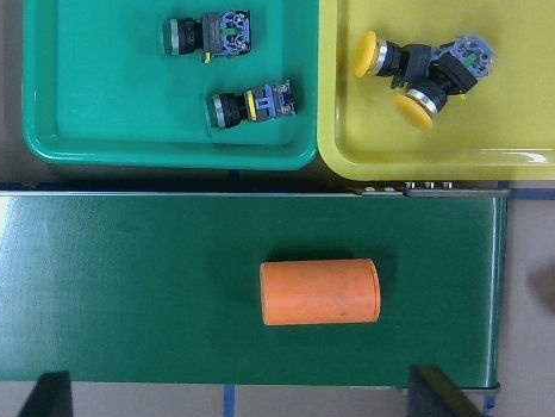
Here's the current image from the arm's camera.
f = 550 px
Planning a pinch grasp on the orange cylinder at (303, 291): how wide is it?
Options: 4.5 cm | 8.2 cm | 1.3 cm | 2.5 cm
4.5 cm
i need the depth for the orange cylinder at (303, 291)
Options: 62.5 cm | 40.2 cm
40.2 cm
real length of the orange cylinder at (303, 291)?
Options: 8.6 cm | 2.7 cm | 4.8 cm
8.6 cm
